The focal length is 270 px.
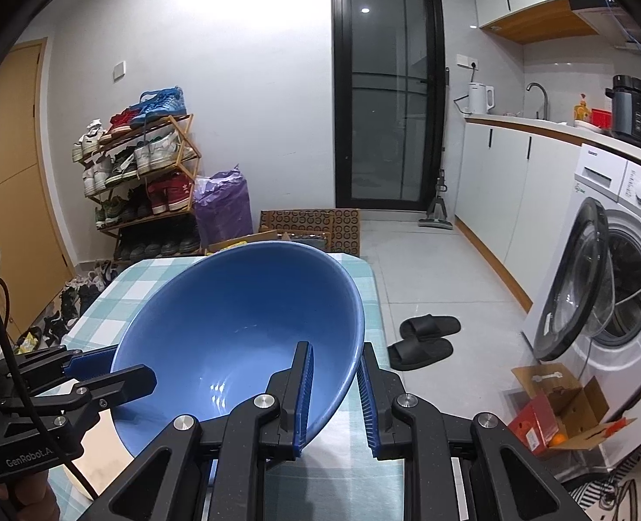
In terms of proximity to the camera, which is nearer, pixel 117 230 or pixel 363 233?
pixel 117 230

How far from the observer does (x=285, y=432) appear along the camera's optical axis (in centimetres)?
6.5

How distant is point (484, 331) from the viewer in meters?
0.948

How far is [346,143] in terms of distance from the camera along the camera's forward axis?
1.749m

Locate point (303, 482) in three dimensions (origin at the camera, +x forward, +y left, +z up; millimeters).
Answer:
(208, 22, -231)

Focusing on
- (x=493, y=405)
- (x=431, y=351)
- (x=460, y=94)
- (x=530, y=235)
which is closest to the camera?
(x=493, y=405)

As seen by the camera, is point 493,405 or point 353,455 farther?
point 493,405

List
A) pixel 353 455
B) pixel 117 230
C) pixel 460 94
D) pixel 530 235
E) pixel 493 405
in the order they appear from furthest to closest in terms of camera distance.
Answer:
1. pixel 460 94
2. pixel 117 230
3. pixel 530 235
4. pixel 493 405
5. pixel 353 455

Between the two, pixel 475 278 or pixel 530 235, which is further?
pixel 475 278

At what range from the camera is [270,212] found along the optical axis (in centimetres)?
129.1

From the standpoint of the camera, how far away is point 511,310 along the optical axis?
103.3cm

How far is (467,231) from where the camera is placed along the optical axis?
5.591 feet

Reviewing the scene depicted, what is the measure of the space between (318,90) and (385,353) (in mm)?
1129

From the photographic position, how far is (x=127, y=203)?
1131 millimetres

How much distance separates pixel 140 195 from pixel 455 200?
2.089m

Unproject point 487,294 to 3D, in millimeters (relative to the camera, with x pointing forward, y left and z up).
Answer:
(1162, -849, -155)

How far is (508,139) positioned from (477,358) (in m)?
1.143

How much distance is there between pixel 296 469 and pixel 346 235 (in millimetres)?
1136

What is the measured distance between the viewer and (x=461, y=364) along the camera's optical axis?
82.0 cm

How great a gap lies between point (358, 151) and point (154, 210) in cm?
137.4

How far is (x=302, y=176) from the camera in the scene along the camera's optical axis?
4.071ft

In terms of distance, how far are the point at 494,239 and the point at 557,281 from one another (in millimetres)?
750

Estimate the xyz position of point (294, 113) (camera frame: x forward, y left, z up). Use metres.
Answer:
(1.090, 0.123, 0.675)
